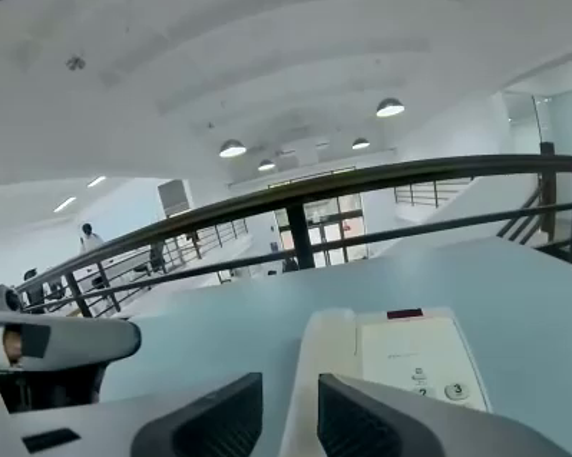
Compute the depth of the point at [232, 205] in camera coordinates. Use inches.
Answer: about 30in
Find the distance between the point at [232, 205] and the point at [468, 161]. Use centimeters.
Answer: about 84cm
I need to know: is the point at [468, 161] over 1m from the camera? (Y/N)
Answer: N
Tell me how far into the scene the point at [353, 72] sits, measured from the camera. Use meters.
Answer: about 4.02m
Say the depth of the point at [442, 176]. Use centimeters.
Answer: about 64cm
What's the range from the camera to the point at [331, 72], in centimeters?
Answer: about 400cm
